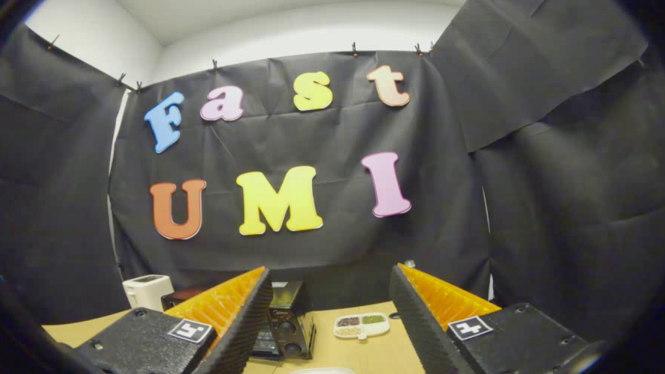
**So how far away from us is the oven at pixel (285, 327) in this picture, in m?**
0.443 m.

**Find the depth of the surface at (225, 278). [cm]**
89.4 cm.

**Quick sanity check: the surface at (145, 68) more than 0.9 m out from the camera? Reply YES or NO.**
YES.

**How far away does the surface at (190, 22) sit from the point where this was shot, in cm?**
141.2 cm.

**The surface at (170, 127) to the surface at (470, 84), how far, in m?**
1.494 m.

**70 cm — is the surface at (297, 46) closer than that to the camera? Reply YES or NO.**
NO.

